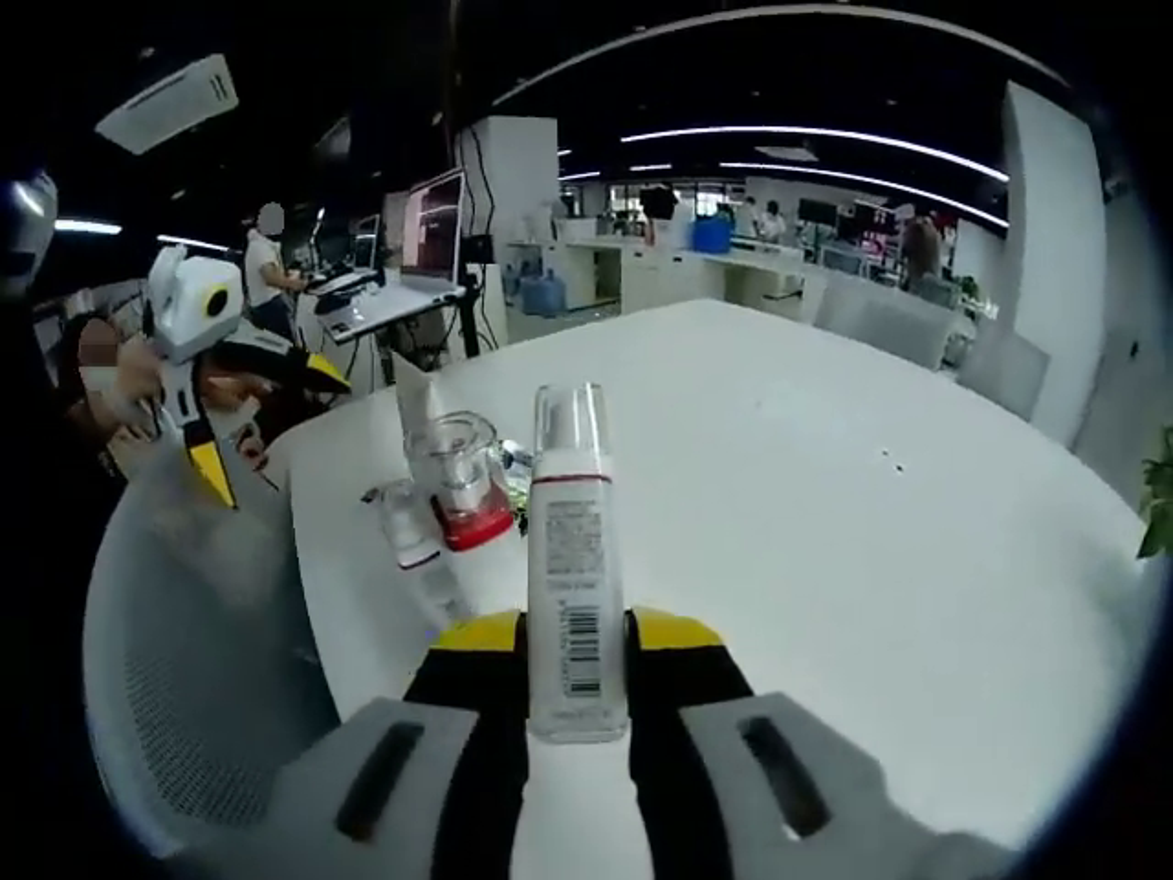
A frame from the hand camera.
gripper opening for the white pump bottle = 0.03 metres
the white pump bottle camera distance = 0.11 metres
